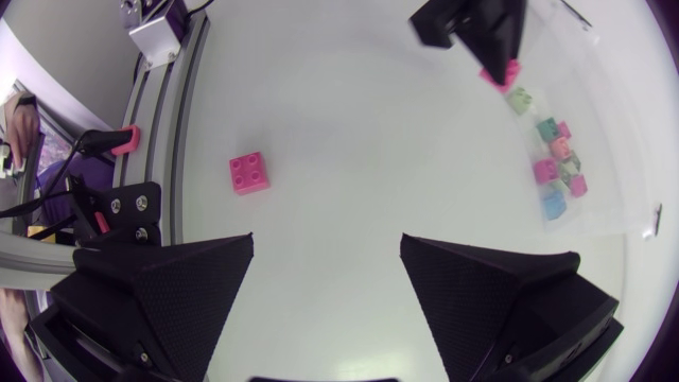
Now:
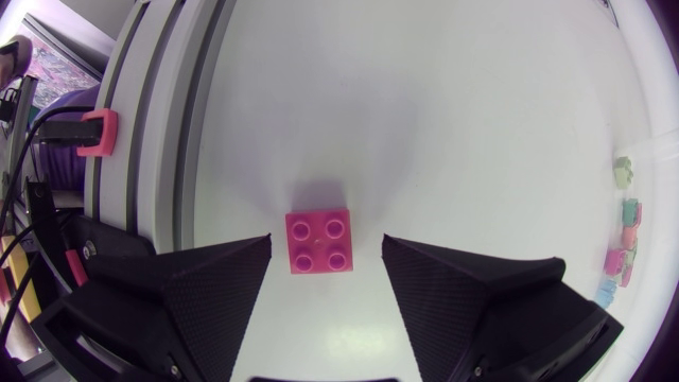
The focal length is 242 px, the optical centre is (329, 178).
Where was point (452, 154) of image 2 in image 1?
[322, 121]
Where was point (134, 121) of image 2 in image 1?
[149, 133]
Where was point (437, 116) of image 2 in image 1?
[310, 104]
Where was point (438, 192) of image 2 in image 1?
[316, 142]
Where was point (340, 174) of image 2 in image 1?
[258, 144]
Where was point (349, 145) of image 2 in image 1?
[261, 130]
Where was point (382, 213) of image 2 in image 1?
[284, 159]
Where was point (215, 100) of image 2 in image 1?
[192, 123]
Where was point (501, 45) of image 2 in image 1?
[357, 52]
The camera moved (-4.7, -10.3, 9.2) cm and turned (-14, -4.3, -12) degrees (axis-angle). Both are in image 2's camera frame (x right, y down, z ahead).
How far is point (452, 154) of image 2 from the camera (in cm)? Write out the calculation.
Same point in image 1: (322, 121)
Lens distortion: too large to triangulate
Estimated depth ≈ 13.6 cm
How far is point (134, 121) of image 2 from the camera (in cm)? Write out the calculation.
Same point in image 1: (149, 133)
Lens distortion: too large to triangulate
Estimated depth ≈ 9.8 cm
